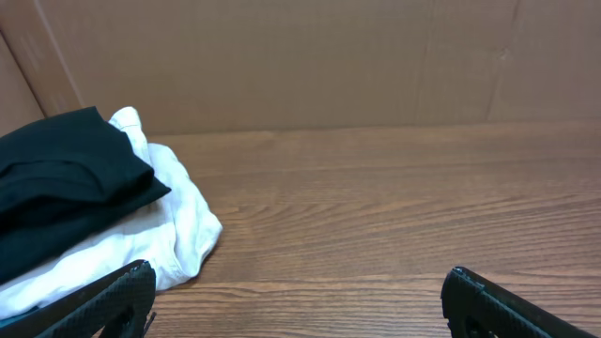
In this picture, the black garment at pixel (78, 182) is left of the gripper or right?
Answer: Left, judging by the image.
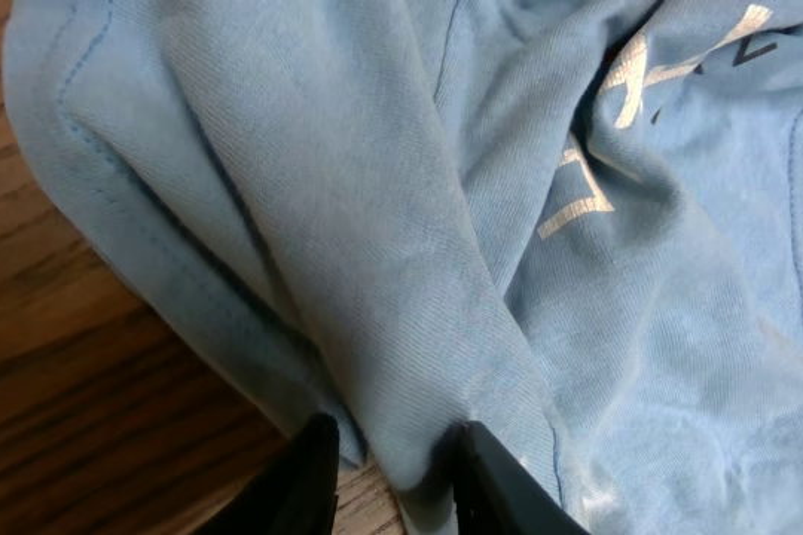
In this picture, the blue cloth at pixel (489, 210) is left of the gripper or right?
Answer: Right, judging by the image.
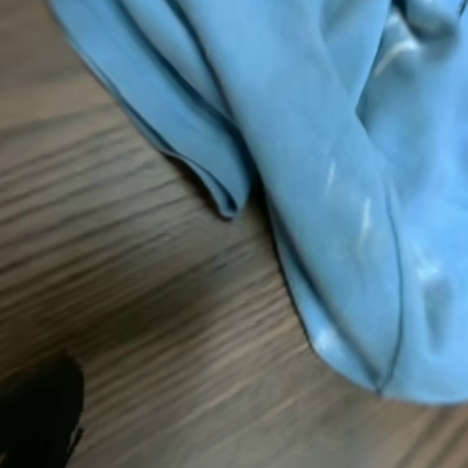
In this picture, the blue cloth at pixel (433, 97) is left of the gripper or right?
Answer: Right, judging by the image.
